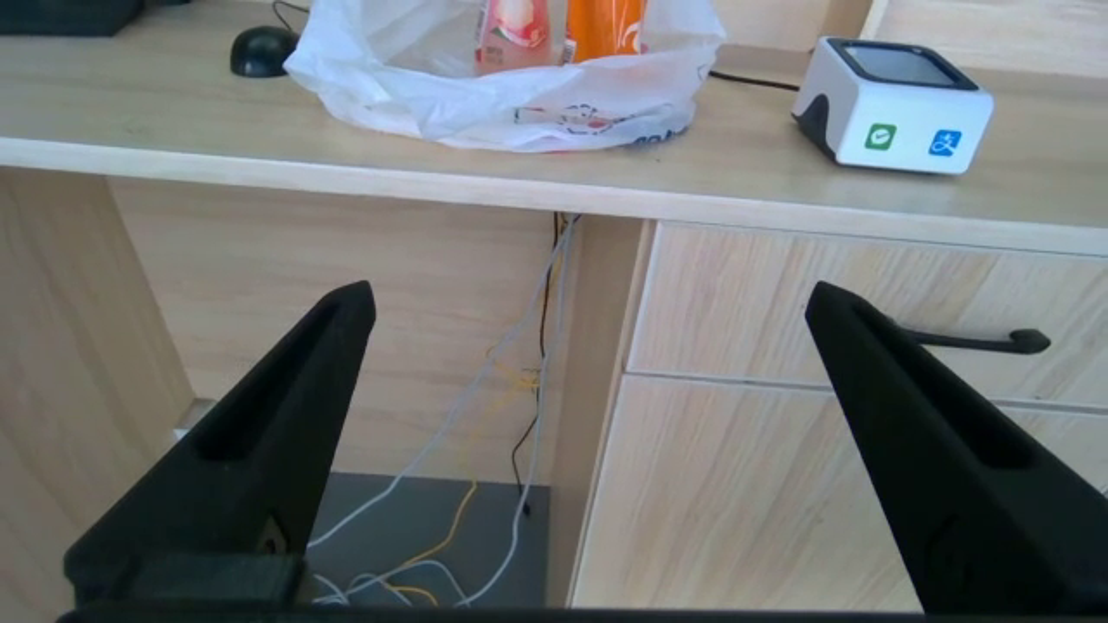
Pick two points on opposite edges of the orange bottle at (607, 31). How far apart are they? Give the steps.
True span: about 5.4 cm
Edges: (568, 31), (641, 31)
Span in the image = 641 - 568 = 73 px
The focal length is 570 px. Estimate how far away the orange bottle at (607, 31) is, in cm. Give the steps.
Depth = focal length * true span / span in the image = 570 * 5.4 / 73 = 42.2 cm
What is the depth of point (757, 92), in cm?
57.8
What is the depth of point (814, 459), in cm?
52.3
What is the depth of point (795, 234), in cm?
37.8
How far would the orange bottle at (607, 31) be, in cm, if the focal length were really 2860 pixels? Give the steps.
Depth = focal length * true span / span in the image = 2860 * 5.4 / 73 = 211.6 cm
